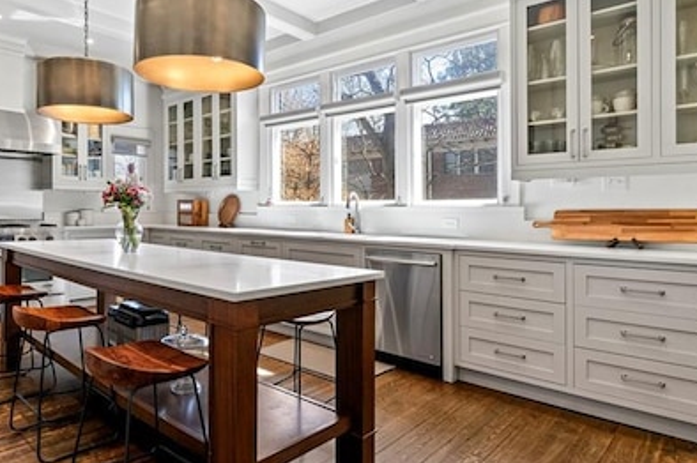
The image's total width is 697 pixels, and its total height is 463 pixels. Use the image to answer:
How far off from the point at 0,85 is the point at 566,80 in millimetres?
5195

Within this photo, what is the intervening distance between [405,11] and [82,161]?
13.0ft

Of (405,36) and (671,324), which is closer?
(671,324)

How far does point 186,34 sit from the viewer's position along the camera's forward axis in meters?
1.83

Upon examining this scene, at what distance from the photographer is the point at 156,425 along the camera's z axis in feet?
6.43

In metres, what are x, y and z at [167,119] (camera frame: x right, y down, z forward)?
(-2.47, -1.52, 6.33)

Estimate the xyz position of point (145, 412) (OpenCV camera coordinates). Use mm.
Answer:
(-885, 784, 2071)

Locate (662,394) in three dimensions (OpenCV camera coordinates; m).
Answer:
(1.58, 0.83, 2.90)

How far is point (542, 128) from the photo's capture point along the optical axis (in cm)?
349

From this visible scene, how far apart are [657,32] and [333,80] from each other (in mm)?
2798

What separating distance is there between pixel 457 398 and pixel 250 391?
75.5 inches

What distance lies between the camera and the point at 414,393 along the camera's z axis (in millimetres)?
3345

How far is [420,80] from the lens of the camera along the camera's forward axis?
4.49 metres

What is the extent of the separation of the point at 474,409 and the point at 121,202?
2.47 metres

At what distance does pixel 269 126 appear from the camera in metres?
5.59

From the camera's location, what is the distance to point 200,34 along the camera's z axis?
6.02 feet

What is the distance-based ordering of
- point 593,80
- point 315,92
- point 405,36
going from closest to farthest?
point 593,80
point 405,36
point 315,92

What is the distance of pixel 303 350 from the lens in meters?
4.08

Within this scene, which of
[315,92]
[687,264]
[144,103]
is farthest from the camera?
[144,103]

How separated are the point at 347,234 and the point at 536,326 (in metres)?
1.93

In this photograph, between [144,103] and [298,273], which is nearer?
[298,273]

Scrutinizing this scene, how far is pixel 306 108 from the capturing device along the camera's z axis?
5.22m

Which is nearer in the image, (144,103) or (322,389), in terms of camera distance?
(322,389)
